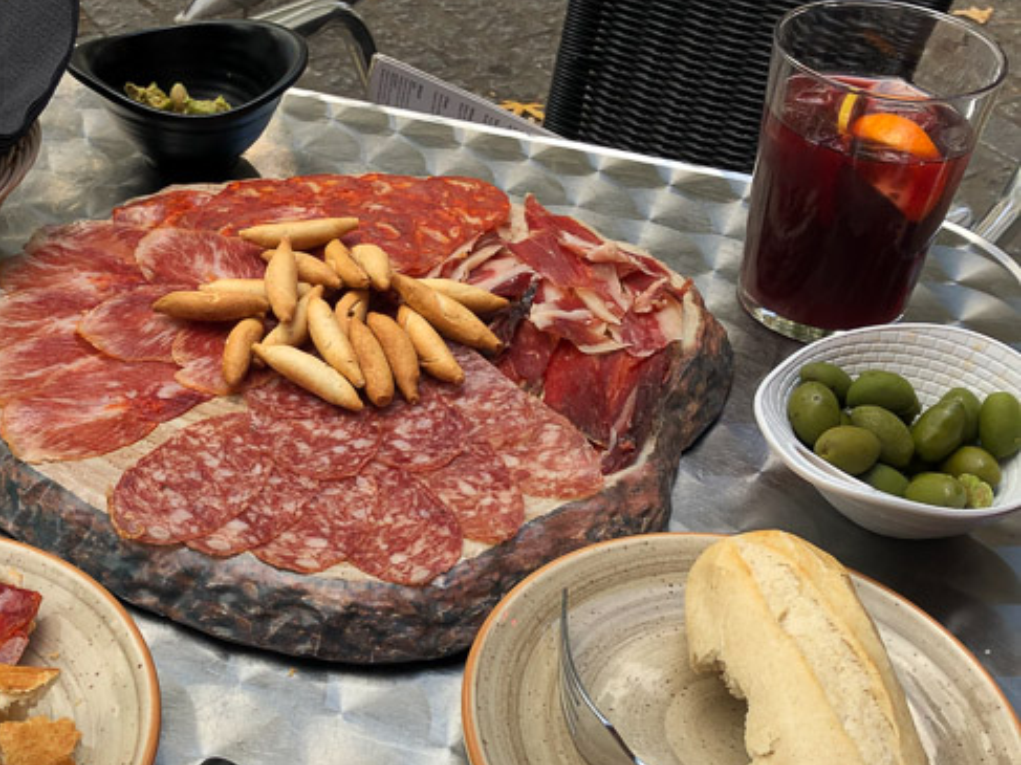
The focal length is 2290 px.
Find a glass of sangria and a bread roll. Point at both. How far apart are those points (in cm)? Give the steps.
Glass of sangria: pixel (860, 158), depth: about 88.5 cm
Bread roll: pixel (816, 728), depth: about 68.7 cm
Offset in the image plane: about 20.5 cm
Depth offset = 88.5 - 68.7 = 19.8 cm
Distance = sqrt(offset in the image plane^2 + depth offset^2) = sqrt(20.5^2 + 19.8^2) = 28.5 cm
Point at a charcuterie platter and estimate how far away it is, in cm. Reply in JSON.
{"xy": [302, 464], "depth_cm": 82.6}
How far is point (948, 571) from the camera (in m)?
0.83
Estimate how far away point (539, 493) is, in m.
0.82
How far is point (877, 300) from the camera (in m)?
0.93
